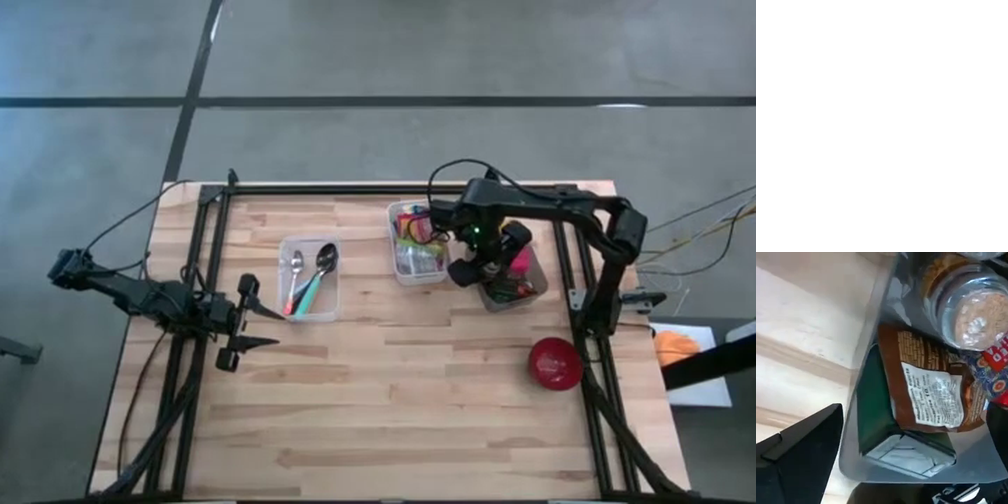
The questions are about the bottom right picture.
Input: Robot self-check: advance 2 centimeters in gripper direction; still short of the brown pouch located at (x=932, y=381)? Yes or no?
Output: Yes.
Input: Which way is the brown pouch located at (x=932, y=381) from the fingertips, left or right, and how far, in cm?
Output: Right by 1.2 centimeters.
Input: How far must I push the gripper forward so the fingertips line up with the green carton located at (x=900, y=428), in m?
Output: 0.006 meters.
